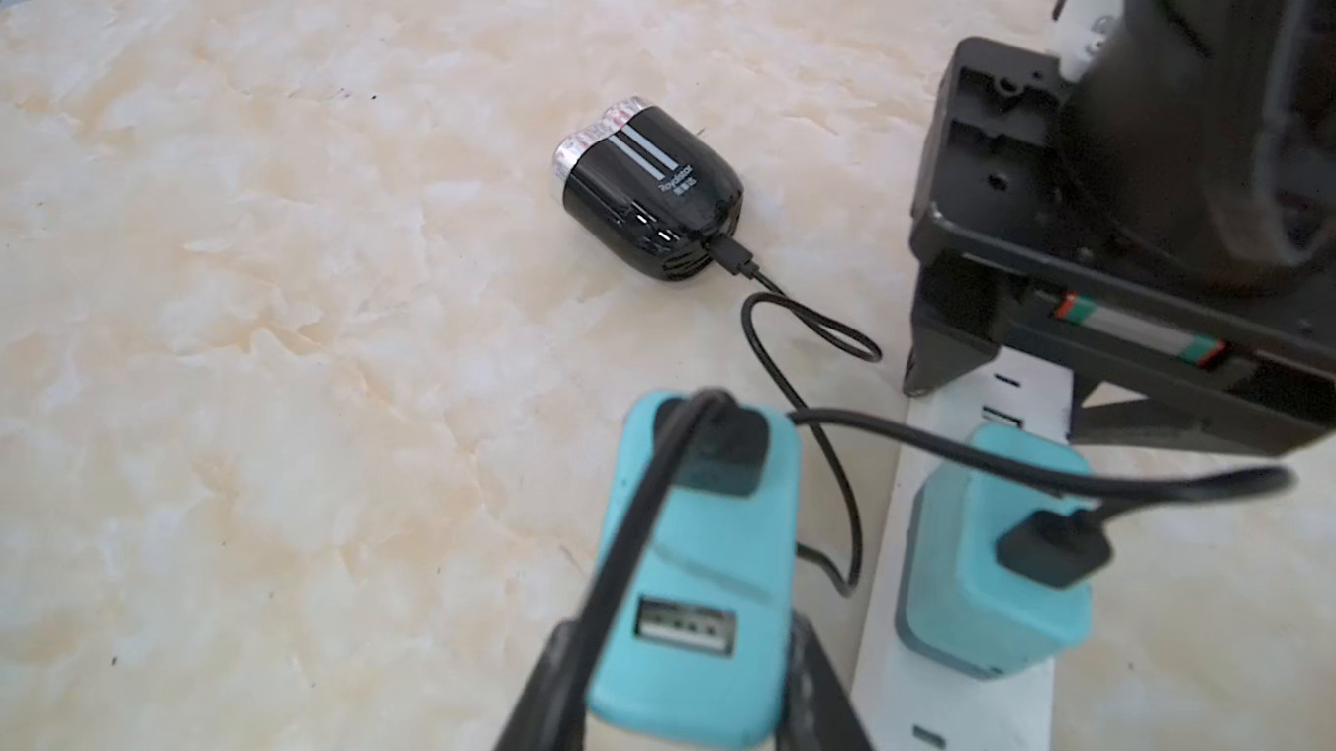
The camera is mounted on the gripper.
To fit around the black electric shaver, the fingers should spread 64 mm.
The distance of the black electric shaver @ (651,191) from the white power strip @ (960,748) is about 176 mm.
